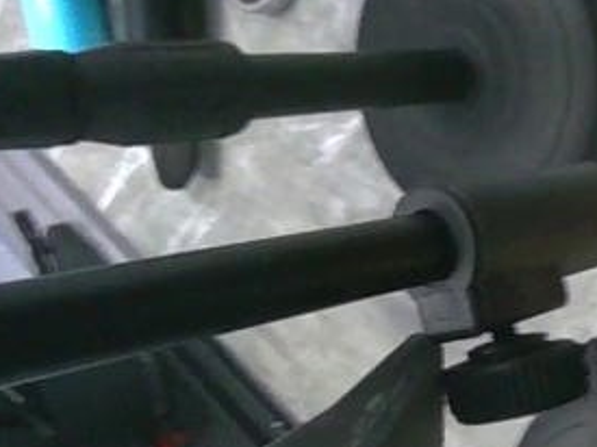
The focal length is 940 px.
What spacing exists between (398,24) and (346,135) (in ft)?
0.212

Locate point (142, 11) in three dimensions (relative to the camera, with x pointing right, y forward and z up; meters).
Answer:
(-0.061, 0.421, 0.088)

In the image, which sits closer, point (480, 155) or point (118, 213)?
point (480, 155)

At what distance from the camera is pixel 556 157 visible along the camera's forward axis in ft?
0.952

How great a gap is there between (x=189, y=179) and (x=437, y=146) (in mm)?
155

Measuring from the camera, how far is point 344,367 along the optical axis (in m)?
0.407

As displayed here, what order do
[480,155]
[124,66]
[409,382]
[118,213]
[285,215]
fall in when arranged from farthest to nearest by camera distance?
1. [118,213]
2. [285,215]
3. [480,155]
4. [124,66]
5. [409,382]

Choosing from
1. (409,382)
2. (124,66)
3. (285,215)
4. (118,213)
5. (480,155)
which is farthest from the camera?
(118,213)

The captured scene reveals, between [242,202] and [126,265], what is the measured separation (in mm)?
309

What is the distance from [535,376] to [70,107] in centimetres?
13.2

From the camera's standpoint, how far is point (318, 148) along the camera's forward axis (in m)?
0.396

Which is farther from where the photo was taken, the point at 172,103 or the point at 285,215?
the point at 285,215

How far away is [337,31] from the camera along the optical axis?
376 millimetres

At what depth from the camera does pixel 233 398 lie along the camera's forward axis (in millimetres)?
463

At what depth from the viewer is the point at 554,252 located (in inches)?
5.95

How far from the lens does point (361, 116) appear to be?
1.230ft

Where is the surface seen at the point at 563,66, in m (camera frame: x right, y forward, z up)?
(0.080, 0.281, 0.049)

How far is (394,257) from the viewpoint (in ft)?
0.468

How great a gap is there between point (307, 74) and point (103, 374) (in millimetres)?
254

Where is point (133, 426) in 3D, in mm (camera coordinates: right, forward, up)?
(-74, 475, -95)

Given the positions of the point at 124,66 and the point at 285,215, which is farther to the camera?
the point at 285,215

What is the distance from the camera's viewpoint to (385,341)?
1.264 feet

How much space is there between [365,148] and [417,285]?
0.232 meters
